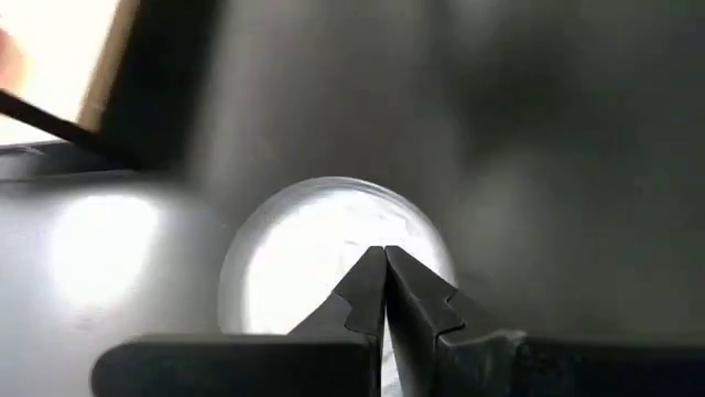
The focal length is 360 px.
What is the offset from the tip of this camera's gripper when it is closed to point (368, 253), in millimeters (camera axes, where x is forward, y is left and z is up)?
(-10, 6, 5)

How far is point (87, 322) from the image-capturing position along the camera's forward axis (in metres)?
0.199

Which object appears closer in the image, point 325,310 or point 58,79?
point 325,310

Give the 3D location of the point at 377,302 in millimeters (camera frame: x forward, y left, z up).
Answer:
(70, -4, -20)

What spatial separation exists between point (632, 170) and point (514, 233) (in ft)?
0.171

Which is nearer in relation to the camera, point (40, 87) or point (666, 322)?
point (666, 322)

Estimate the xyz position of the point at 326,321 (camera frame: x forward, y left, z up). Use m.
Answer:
(0.062, 0.005, -0.021)

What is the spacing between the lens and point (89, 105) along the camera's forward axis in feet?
0.639

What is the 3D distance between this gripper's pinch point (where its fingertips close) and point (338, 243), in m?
0.058

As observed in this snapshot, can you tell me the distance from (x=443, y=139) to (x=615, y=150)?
0.070 m

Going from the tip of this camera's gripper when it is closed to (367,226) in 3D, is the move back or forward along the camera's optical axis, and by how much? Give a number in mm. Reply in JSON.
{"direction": "forward", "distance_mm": 54}

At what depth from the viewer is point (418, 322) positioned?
0.230 ft

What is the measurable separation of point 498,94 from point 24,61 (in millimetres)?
281

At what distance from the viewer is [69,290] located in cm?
21.0

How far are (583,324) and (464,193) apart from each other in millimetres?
67

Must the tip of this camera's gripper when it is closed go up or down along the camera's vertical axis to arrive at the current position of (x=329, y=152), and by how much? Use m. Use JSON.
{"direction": "up", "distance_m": 0.045}

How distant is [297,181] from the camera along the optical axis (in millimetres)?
186

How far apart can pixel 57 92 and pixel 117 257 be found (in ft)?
0.324

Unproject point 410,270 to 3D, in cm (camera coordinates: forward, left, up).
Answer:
(8.6, -1.3, -1.7)

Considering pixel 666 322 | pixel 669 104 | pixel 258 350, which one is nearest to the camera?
pixel 258 350

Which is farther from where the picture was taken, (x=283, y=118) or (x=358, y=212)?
(x=283, y=118)

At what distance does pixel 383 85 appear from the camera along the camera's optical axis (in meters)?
0.190

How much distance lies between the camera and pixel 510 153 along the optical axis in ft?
0.520

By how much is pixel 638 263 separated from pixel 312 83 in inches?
6.87

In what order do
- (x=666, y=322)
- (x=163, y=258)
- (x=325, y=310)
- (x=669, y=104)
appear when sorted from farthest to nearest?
1. (x=163, y=258)
2. (x=669, y=104)
3. (x=666, y=322)
4. (x=325, y=310)

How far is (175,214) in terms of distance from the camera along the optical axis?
204 mm

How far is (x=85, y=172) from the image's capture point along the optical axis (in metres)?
0.240
